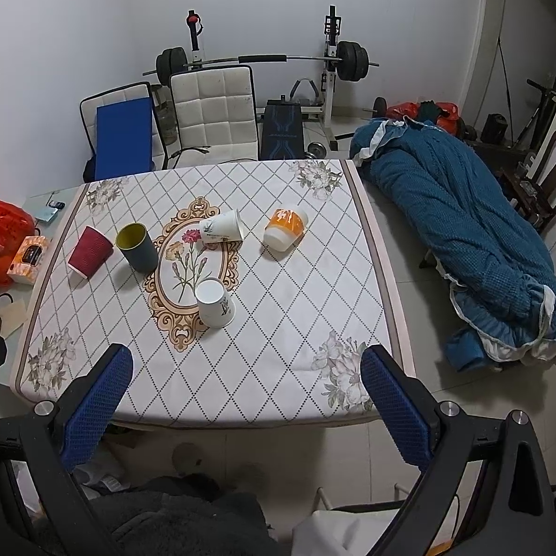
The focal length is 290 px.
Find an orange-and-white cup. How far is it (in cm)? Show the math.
Pixel: (288, 223)
Edge pixels: (273, 249), (297, 206)
Size in the image = √((297 - 273)² + (249 - 206)²) = 49 px
Physical size ≈ 10.8 cm
Depth = focal length · physical size / size in the image = 290 · 10.8 / 49 = 63.9 cm
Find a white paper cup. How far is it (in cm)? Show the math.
Pixel: (223, 227)
Edge pixels: (201, 234), (242, 223)
Size in the image = √((242 - 201)² + (234 - 223)²) = 42 px
Physical size ≈ 9.5 cm
Depth = focal length · physical size / size in the image = 290 · 9.5 / 42 = 65.6 cm
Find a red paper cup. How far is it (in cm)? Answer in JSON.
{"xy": [92, 248], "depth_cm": 62.3}
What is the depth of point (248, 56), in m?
1.669
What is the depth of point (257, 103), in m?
2.272
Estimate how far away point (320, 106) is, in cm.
218.7
